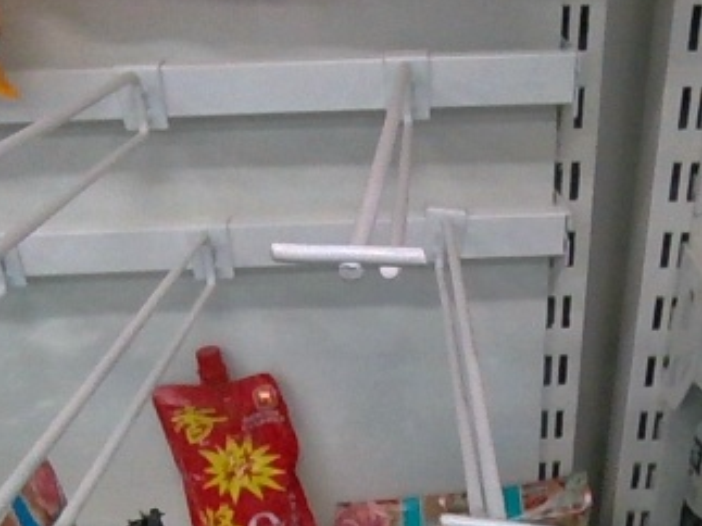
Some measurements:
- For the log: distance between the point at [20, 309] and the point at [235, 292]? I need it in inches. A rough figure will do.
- about 6 in
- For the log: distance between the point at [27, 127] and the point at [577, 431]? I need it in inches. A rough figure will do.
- about 18 in
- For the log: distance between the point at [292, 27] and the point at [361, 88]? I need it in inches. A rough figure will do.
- about 2 in
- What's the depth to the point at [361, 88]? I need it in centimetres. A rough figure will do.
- about 52 cm
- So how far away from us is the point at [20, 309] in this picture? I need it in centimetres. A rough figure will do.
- about 61 cm
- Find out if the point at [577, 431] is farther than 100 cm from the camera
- nope
